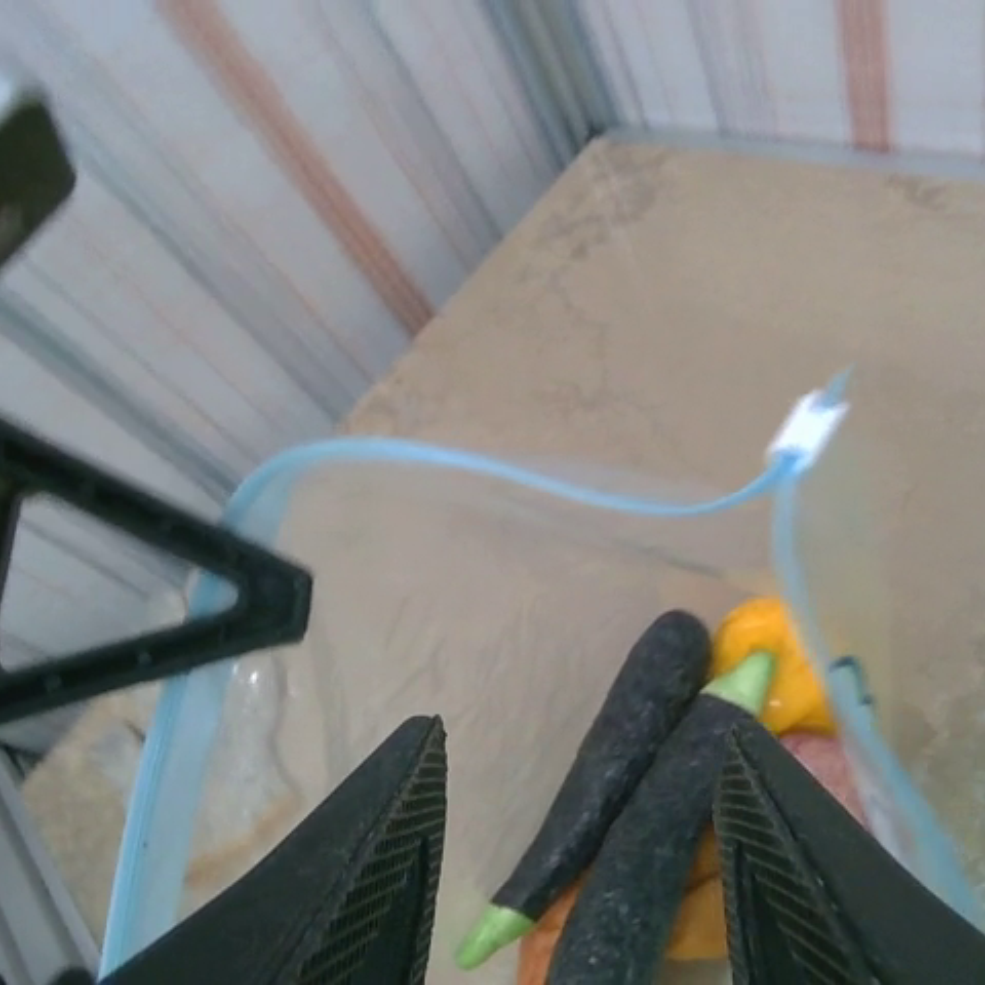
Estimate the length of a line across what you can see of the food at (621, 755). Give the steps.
Physical size ≈ 14.7 cm
Edges: (517, 937), (699, 620)
Size in the image = √((699 - 517)² + (937 - 620)²) = 366 px
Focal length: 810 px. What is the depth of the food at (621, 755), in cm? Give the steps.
Distance = focal length × physical size / size in the image = 810 × 14.7 / 366 = 32.5 cm
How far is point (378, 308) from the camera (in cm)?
71.7
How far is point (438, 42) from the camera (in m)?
0.666
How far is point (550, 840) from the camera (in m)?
0.317
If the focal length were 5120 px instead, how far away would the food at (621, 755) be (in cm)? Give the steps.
Distance = focal length × physical size / size in the image = 5120 × 14.7 / 366 = 205.6 cm
